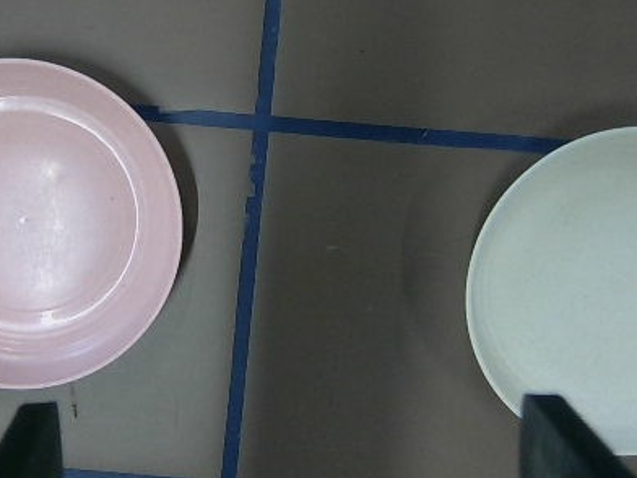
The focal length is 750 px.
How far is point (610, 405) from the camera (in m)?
0.478
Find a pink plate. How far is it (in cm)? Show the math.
Position in the image: (18, 215)
Edges: (15, 60), (15, 387)
Apparent size = 387 − 60 = 327 px
Real size ≈ 20.4 cm
Distance from the camera = focal length × real size / apparent size = 750 × 20.4 / 327 = 46.8 cm
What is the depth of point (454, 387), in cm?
48.8
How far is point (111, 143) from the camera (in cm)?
47.0
